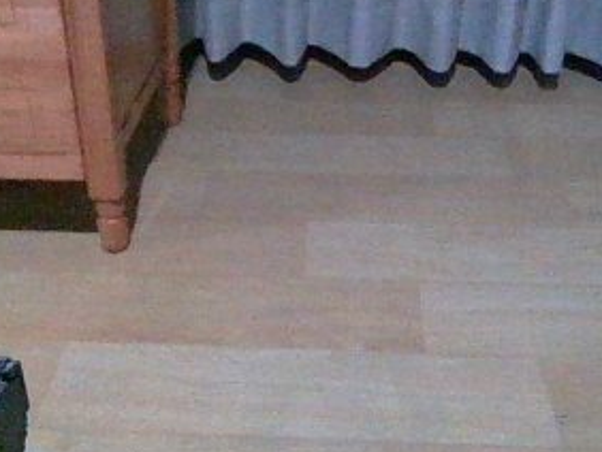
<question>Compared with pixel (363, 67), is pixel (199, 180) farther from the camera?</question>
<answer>nope</answer>
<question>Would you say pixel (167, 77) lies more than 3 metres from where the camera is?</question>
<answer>nope</answer>
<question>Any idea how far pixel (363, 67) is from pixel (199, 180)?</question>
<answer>approx. 0.402 metres</answer>
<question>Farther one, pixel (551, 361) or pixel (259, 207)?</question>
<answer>pixel (259, 207)</answer>
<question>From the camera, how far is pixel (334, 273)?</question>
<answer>approx. 1.027 metres</answer>
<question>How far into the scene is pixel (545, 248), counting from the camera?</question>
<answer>approx. 1.090 metres</answer>
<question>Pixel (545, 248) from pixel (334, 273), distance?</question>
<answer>approx. 0.281 metres</answer>
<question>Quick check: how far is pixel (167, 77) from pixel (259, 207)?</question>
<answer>approx. 0.275 metres</answer>
